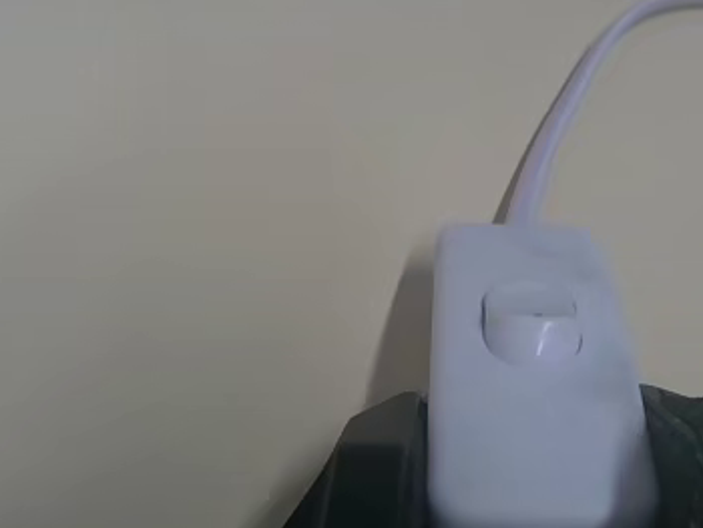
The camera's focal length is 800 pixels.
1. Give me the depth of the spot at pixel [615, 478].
about 3.0 inches
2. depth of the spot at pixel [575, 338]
about 3.5 inches
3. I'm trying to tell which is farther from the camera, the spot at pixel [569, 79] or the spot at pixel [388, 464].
the spot at pixel [569, 79]
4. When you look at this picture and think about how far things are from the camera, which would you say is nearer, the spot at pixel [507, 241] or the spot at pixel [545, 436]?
the spot at pixel [545, 436]
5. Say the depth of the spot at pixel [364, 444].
about 3.0 inches
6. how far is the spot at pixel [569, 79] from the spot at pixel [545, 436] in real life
about 4.1 inches
